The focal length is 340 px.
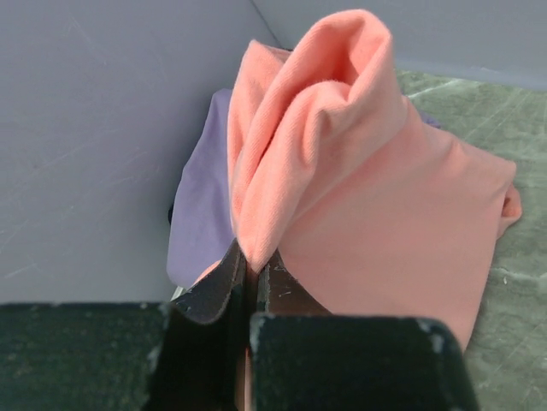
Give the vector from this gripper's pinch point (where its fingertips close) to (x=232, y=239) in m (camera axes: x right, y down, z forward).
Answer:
(-0.033, 0.013, 0.179)

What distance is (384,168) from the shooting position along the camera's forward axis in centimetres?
16.9

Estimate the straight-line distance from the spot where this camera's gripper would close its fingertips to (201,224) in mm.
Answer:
205

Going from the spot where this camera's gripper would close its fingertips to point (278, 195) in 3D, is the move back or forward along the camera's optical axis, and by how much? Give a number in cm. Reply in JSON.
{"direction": "back", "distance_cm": 3.9}

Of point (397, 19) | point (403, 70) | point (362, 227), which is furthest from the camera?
point (403, 70)

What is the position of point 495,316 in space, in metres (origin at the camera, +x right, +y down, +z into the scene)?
(0.176, 0.086, 0.261)

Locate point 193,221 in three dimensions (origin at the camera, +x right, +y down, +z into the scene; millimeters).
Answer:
(-82, 14, 348)

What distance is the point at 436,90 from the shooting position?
33.3 cm

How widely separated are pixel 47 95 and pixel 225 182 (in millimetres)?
172

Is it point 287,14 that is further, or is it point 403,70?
point 287,14

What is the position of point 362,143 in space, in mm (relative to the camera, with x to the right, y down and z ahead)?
(37, -26, 135)

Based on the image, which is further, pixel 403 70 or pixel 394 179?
pixel 403 70

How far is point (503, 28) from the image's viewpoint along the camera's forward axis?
262mm

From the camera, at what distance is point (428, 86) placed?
337 millimetres

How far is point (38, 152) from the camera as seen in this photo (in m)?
0.286

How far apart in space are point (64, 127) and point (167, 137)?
107 mm

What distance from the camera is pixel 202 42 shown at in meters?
0.367

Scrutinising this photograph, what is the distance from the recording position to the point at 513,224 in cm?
27.1

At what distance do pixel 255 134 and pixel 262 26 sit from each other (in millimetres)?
370

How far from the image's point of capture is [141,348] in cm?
3.2

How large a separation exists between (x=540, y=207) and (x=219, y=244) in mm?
278

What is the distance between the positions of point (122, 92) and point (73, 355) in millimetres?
340

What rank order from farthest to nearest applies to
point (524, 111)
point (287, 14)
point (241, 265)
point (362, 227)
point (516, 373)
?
point (287, 14)
point (524, 111)
point (516, 373)
point (362, 227)
point (241, 265)

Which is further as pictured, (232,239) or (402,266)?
(232,239)

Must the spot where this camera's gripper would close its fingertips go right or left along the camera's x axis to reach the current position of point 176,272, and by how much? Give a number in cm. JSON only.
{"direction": "left", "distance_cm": 9.6}

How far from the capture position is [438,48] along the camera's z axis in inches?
12.52
